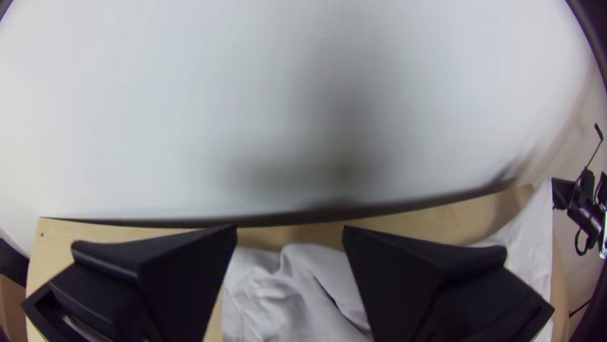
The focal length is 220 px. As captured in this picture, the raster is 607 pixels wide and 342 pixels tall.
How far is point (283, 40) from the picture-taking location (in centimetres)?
10.7

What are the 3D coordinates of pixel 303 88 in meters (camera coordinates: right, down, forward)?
(0.009, -0.054, 0.133)

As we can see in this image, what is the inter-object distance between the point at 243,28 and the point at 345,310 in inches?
9.05

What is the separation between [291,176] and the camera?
0.19 meters

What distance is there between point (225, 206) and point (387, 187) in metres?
0.18

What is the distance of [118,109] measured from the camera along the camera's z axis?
4.25 inches

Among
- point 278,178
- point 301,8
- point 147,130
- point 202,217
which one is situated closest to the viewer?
point 301,8

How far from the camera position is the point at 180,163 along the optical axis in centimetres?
15.3

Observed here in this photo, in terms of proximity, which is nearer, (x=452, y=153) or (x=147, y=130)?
(x=147, y=130)

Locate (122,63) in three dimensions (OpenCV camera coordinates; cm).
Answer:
(-9.9, -6.6, 8.9)

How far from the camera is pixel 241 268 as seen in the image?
18.5cm

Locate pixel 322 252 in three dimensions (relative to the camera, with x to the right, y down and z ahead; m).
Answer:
(0.033, 0.078, 0.205)

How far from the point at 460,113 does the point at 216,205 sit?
0.883 ft

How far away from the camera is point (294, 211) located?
0.24 meters

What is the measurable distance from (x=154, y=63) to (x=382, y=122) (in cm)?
17.0

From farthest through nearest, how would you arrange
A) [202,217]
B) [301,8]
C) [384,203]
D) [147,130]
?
[384,203], [202,217], [147,130], [301,8]

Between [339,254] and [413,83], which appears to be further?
[339,254]

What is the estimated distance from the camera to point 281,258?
19.6cm

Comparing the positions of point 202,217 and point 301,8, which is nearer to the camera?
point 301,8

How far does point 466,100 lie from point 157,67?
26.5 centimetres

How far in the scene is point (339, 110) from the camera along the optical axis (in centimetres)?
15.0

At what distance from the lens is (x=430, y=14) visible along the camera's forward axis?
9.7cm

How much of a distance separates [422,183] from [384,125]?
0.15 m
